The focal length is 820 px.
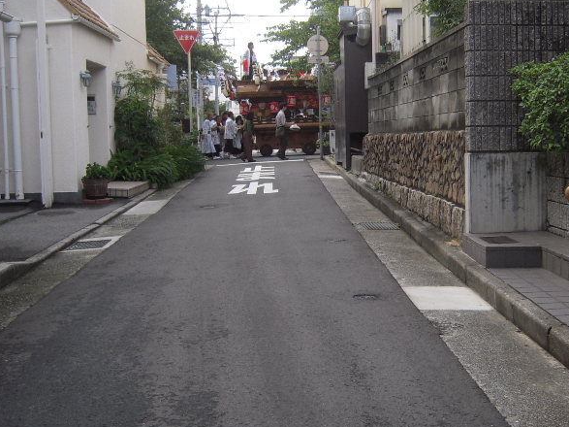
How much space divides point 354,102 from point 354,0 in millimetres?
8506

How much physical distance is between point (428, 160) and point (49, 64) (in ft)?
24.7

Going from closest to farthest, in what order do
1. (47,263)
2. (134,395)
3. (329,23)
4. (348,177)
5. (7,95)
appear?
(134,395) → (47,263) → (7,95) → (348,177) → (329,23)

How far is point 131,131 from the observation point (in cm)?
1840

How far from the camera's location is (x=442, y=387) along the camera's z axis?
506 centimetres

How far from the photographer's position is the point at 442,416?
4583mm

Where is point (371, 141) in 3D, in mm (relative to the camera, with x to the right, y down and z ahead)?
(1816, -1502, 16971)

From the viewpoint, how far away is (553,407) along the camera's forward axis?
4.67 m

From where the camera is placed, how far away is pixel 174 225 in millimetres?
12738

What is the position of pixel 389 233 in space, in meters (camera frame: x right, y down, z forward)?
(1.48, 0.28, 11.51)

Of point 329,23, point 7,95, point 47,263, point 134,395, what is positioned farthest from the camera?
point 329,23

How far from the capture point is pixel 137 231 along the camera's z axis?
485 inches

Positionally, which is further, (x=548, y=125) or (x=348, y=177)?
(x=348, y=177)

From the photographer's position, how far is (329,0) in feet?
153

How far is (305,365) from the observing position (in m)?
5.58

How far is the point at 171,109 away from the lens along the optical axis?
20835 mm

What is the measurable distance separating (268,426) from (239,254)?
5.57m

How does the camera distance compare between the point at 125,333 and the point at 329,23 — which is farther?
the point at 329,23

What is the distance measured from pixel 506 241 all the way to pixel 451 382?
134 inches

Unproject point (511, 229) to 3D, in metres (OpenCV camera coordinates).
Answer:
(2.51, 0.18, 8.90)

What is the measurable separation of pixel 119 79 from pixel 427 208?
9.93m

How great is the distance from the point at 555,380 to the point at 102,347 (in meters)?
3.22

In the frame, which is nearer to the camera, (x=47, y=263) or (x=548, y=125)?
(x=548, y=125)
